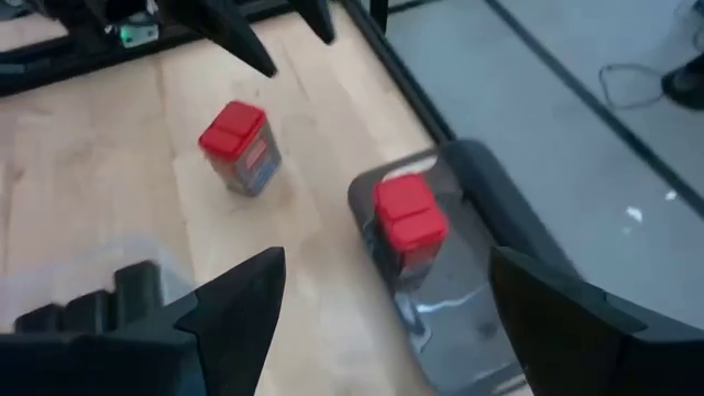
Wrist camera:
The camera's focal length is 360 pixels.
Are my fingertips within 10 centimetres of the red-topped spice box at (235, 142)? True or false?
False
